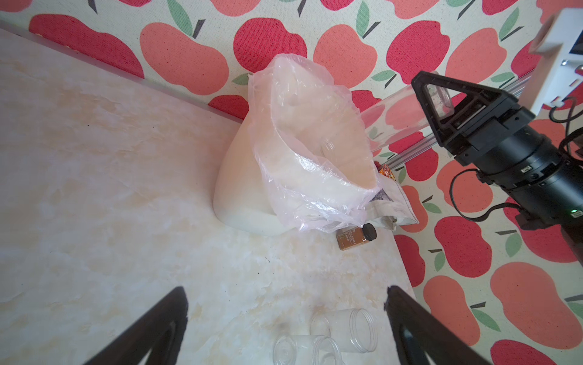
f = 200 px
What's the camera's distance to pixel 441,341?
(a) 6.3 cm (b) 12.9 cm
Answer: (a) 6.3 cm
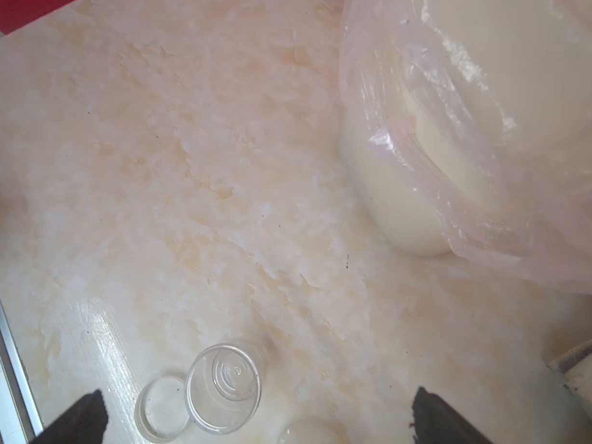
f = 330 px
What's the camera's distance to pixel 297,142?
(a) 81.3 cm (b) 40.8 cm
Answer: (b) 40.8 cm
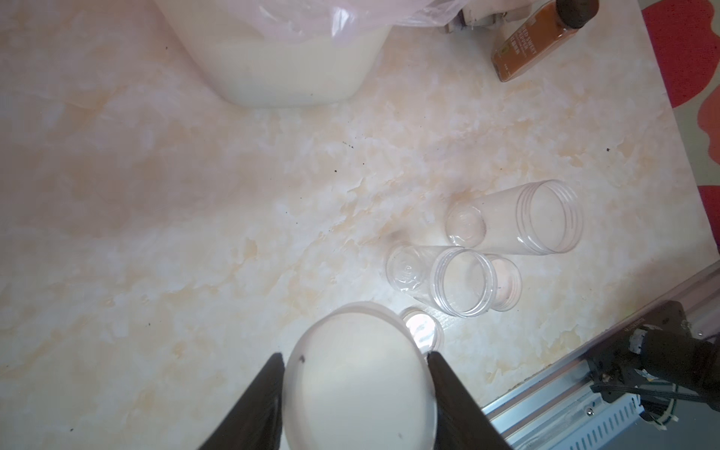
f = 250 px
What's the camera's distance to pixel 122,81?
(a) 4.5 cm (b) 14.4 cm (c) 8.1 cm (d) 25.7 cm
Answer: (d) 25.7 cm
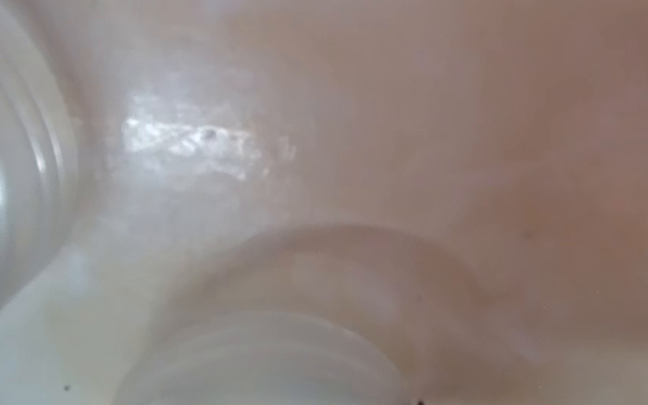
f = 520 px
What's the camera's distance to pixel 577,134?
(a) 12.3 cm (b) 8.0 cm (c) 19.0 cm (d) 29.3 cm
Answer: (b) 8.0 cm
